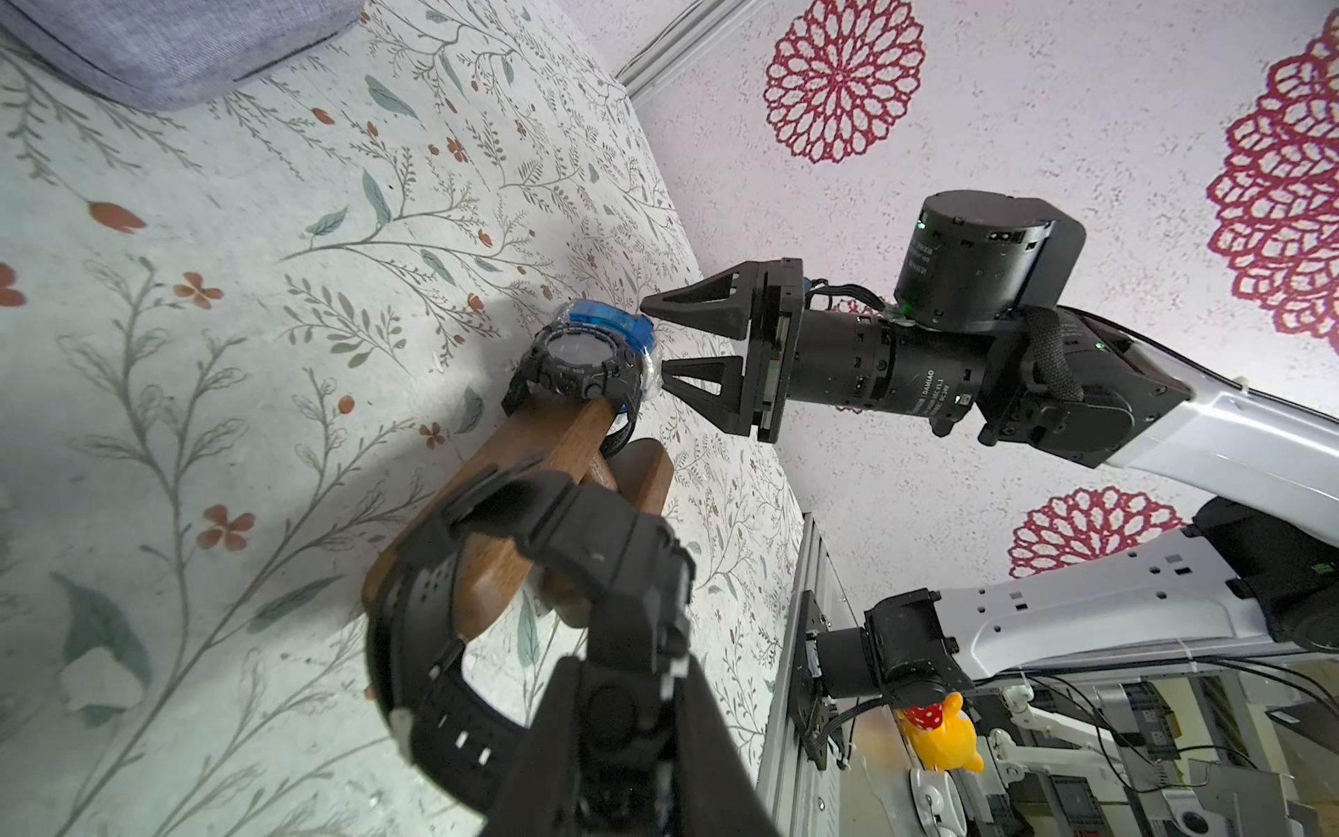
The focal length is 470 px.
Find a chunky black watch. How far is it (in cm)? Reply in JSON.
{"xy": [583, 361], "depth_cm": 22.6}
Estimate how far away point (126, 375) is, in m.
0.129
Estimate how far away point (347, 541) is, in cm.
16.1
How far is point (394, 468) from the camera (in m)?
0.183
